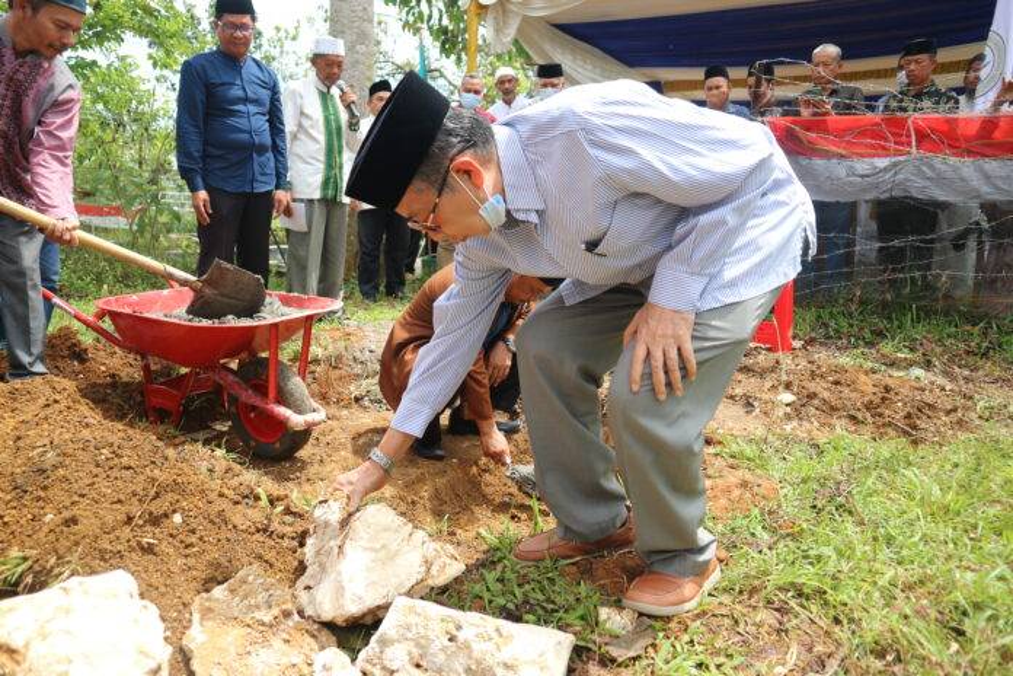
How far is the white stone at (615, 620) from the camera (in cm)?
218.0
